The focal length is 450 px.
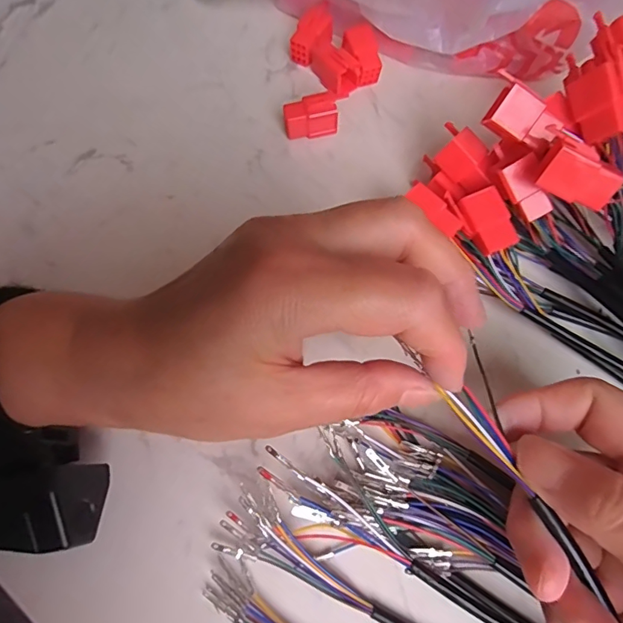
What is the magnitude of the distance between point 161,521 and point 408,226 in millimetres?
162

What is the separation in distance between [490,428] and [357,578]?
87mm

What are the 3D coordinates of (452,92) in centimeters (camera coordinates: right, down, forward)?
(9.0, -13.9, 28.9)

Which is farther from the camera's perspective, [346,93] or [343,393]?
[346,93]

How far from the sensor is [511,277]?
22.2 cm

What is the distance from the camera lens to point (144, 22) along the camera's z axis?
12.29 inches

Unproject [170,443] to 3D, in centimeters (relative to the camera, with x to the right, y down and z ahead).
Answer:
(-6.5, 6.1, 20.9)

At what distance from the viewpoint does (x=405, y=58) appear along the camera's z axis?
299 millimetres

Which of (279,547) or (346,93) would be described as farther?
(346,93)

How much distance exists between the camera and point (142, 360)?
144 mm

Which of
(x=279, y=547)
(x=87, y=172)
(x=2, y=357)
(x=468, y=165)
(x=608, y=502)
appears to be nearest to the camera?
(x=608, y=502)

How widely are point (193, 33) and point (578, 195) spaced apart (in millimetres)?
267

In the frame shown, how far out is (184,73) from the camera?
0.296 metres

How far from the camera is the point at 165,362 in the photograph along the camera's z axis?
0.139 m

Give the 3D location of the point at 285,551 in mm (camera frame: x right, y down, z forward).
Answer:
(-11, 100, 189)

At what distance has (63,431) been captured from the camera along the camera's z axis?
7.45 inches

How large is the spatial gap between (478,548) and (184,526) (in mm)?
124

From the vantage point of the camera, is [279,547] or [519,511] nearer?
[519,511]

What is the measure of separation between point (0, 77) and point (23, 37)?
0.128ft

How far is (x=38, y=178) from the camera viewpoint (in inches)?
10.51

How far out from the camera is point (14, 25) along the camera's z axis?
1.042ft

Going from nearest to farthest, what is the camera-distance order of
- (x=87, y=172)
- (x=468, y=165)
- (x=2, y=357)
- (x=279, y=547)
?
(x=2, y=357) → (x=279, y=547) → (x=468, y=165) → (x=87, y=172)

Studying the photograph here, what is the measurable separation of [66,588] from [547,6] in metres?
0.358
